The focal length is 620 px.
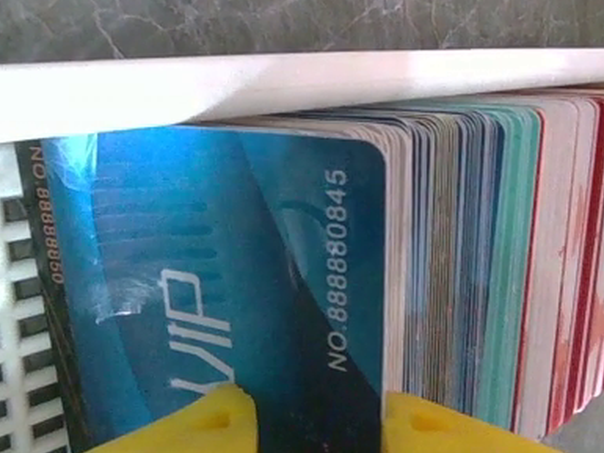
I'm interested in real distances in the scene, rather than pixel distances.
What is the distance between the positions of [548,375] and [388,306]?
3.56 inches

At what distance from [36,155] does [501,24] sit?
144 mm

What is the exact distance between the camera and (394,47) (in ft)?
0.520

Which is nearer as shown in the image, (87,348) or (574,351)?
(87,348)

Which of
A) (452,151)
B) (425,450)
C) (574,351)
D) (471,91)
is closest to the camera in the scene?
(425,450)

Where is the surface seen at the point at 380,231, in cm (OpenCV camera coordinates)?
(0.9, 0.0, 7.3)

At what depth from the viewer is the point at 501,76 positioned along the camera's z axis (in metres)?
0.122

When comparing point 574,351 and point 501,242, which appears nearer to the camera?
point 501,242

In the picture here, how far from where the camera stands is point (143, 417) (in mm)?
107

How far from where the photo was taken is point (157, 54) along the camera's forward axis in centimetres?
11.9

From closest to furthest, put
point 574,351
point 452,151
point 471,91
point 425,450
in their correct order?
point 425,450 → point 452,151 → point 471,91 → point 574,351

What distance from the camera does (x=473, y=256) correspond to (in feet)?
0.365

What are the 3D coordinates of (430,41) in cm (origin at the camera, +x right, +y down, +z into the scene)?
(3.6, -5.2, 16.6)

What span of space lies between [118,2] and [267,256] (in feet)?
0.201

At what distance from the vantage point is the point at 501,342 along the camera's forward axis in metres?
0.128

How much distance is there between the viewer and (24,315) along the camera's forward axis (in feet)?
0.373

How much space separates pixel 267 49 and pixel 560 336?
9.7 centimetres

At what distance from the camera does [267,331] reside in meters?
0.086

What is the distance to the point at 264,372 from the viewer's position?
88 millimetres

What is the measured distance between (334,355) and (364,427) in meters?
0.010

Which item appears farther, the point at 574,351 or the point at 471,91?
the point at 574,351

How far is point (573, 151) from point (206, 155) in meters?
0.086

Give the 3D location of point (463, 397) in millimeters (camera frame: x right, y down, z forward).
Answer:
(32, 34, 122)
